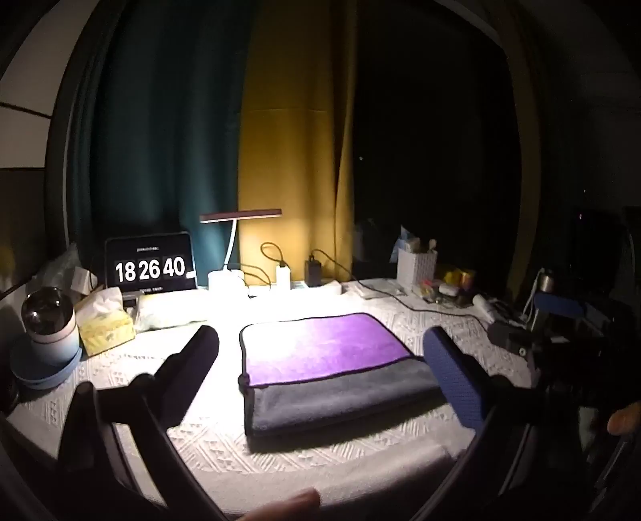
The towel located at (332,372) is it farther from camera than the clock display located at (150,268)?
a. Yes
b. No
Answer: b. No
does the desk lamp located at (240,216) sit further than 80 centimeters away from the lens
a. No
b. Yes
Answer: a. No
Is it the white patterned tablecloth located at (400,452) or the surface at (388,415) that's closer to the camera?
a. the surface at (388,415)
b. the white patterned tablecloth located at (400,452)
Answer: b. the white patterned tablecloth located at (400,452)
